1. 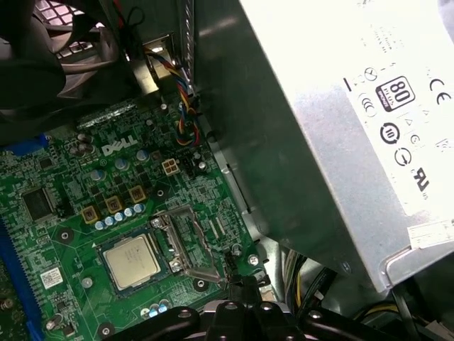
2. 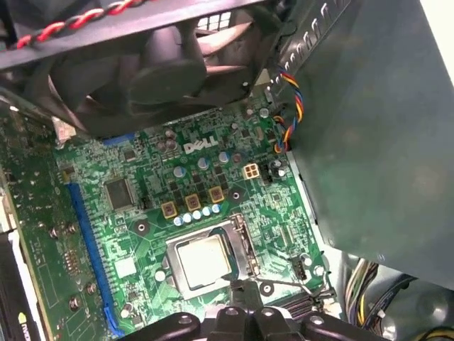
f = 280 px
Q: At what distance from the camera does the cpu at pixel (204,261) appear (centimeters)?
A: 20.7 centimetres.
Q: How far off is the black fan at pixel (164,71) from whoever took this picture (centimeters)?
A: 10.9 centimetres.
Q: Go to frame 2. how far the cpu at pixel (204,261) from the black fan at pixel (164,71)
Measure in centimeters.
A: 14.3 centimetres.
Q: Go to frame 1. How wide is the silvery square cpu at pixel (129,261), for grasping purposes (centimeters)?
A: 3.3 centimetres.
